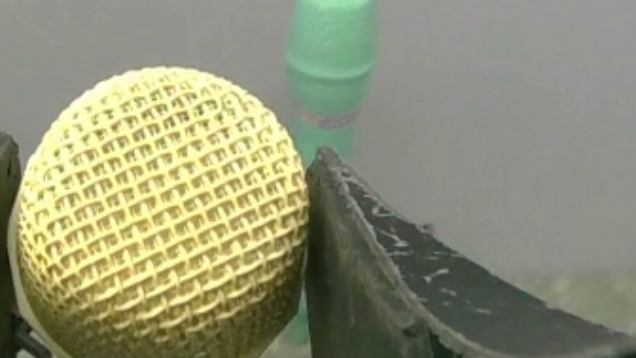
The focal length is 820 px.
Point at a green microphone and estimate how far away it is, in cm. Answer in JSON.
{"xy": [332, 48], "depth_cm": 39.2}
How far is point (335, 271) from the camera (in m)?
0.09
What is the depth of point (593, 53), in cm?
67.9
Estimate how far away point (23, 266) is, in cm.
12.1
